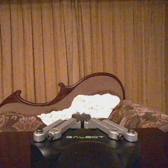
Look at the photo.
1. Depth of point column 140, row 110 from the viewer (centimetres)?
Its depth is about 123.9 centimetres.
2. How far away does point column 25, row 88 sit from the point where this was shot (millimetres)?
Depth: 2237 millimetres.
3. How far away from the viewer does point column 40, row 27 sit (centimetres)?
Its depth is about 220.1 centimetres.
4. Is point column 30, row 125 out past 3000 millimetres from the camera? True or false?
false
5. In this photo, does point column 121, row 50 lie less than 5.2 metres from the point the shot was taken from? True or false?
true
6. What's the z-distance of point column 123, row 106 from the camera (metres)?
1.480 metres or so.
